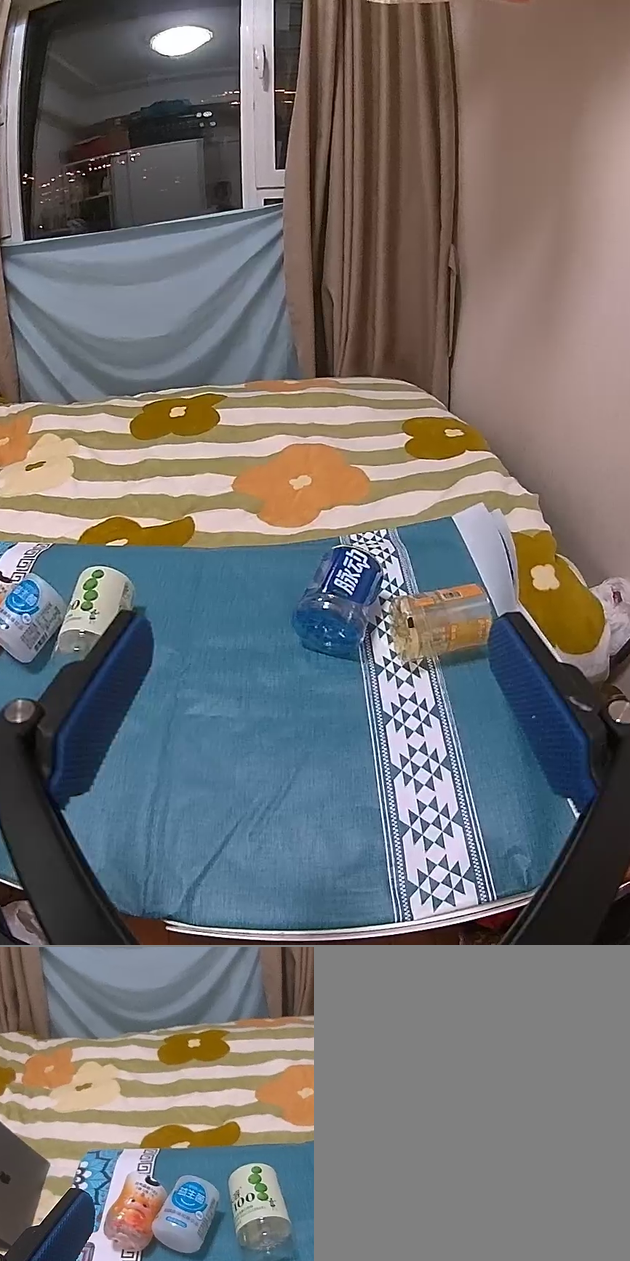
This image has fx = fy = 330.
Can you see whether the floral striped bed located at <184, 1081> or the orange cup located at <133, 1218> is farther from the camera?

the floral striped bed

What's nearer the camera in this picture, the white-and-blue cup located at <187, 1215> or pixel <94, 1164>?

the white-and-blue cup located at <187, 1215>

What is the distance between the camera and pixel <289, 1073>?

about 961 mm

Which is farther from the spot the photo was taken from, pixel <166, 1177> or pixel <116, 989>?

pixel <116, 989>

